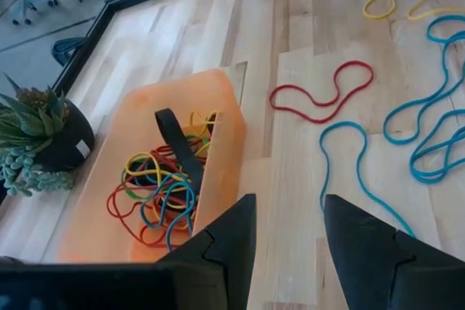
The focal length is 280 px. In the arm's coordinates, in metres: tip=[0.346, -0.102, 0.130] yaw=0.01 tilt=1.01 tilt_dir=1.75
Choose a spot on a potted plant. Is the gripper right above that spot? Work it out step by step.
Potted plant: at (40, 133)
Spot straight below the gripper: (324, 280)
Gap right in the image ≈ -0.290 m
Gap up in the image ≈ 0.157 m
Image right, in the arm's axes = (cos(yaw), sin(yaw)) = (cos(0.01), sin(0.01)) = (1.000, 0.010)
Image up, in the arm's axes = (-sin(yaw), cos(yaw)) = (-0.010, 1.000)
Move = gap right * image right + gap up * image up = -0.290 * (1.000, 0.010) + 0.157 * (-0.010, 1.000) = (-0.292, 0.154) m
Goal = tip + move = (0.346, -0.102) + (-0.292, 0.154) = (0.054, 0.052) m
Length of the move = sqrt((-0.292)^2 + 0.154^2) = 0.330 m
Lined up (within 0.02 m)? 0.330 >= 0.02, so no
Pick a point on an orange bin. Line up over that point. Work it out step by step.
Orange bin: at (97, 241)
Spot straight below the gripper: (324, 280)
Gap right in the image ≈ -0.201 m
Gap up in the image ≈ 0.040 m
Image right, in the arm's axes = (cos(yaw), sin(yaw)) = (cos(0.01), sin(0.01)) = (1.000, 0.010)
Image up, in the arm's axes = (-sin(yaw), cos(yaw)) = (-0.010, 1.000)
Move = gap right * image right + gap up * image up = -0.201 * (1.000, 0.010) + 0.040 * (-0.010, 1.000) = (-0.201, 0.038) m
Goal = tip + move = (0.346, -0.102) + (-0.201, 0.038) = (0.145, -0.064) m
Length of the move = sqrt((-0.201)^2 + 0.038^2) = 0.205 m
Already lined up (within 0.02 m)? 0.205 >= 0.02, so no
